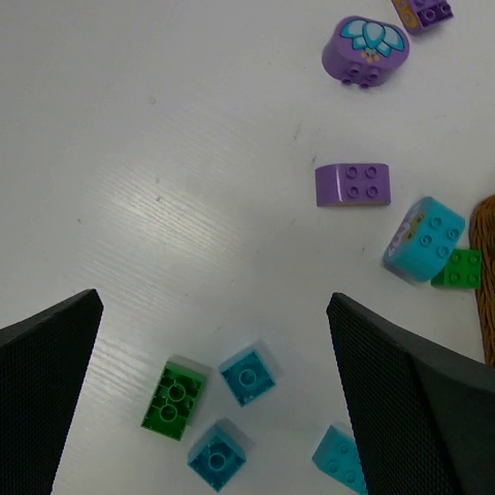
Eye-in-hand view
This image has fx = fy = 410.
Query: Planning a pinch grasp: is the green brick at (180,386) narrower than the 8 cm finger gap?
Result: yes
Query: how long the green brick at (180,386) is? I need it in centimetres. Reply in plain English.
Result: The longest measurement of the green brick at (180,386) is around 5.0 cm.
